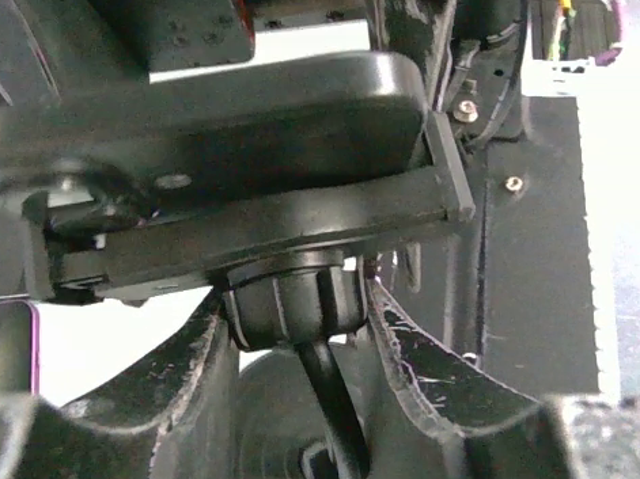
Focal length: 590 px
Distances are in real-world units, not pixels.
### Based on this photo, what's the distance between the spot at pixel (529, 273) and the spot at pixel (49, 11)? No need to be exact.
approximately 27 cm

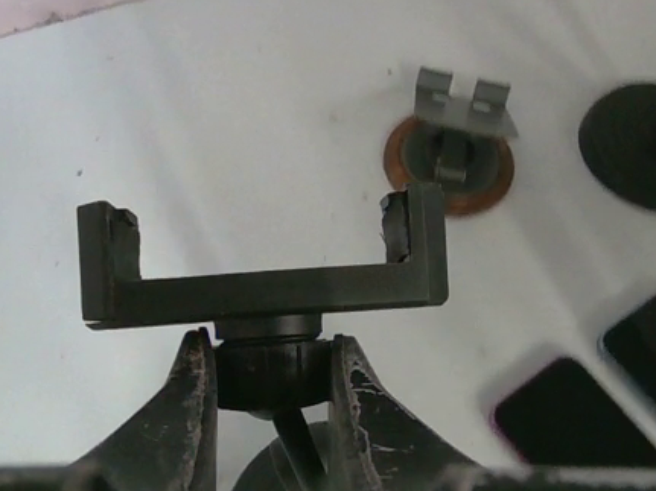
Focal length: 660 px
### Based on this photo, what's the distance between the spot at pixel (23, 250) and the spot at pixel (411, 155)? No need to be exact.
approximately 28 cm

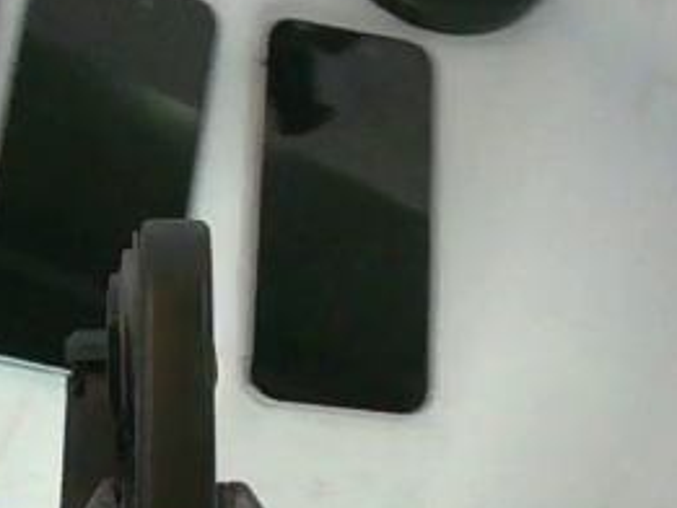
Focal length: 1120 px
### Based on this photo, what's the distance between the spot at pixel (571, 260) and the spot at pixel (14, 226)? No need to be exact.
approximately 22 cm

